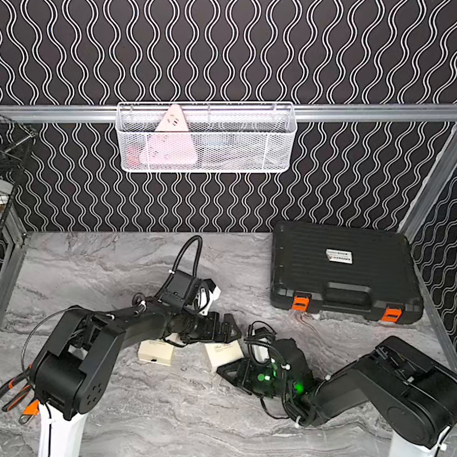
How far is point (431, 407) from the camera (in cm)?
49.9
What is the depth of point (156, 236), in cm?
122.9
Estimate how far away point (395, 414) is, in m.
0.51
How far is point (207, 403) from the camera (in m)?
0.90
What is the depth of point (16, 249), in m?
1.27
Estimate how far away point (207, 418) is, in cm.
88.5
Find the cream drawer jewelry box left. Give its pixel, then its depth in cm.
(150, 350), 95.5 cm
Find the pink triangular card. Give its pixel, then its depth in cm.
(173, 144), 87.8 cm
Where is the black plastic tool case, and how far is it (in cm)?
(315, 268), 106.5 cm
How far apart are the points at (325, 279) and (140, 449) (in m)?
0.60
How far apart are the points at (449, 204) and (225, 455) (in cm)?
85.8
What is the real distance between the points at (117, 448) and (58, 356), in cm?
38.8
